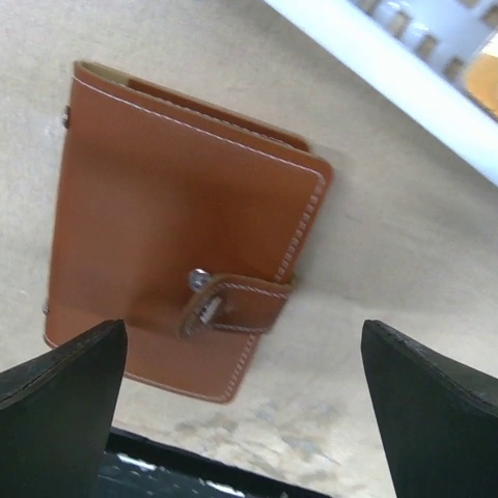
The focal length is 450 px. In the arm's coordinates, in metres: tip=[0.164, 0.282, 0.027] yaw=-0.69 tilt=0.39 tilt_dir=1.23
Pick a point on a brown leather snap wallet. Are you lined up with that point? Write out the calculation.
Brown leather snap wallet: pixel (193, 189)
Going straight down, the gripper lands at: (244, 329)
Gap right in the picture ~ -0.015 m
Gap up in the picture ~ 0.047 m
Picture right, in the arm's axes = (cos(yaw), sin(yaw)) = (cos(-0.69), sin(-0.69)) = (0.771, -0.637)
Picture up, in the arm's axes = (-sin(yaw), cos(yaw)) = (0.637, 0.771)
Move = gap right * picture right + gap up * picture up = -0.015 * (0.771, -0.637) + 0.047 * (0.637, 0.771) = (0.018, 0.046) m
Target = tip + move = (0.164, 0.282) + (0.018, 0.046) = (0.182, 0.328) m
Length of the move = sqrt(0.018**2 + 0.046**2) = 0.049 m
Lined up (within 0.02 m)? 0.049 >= 0.02, so no
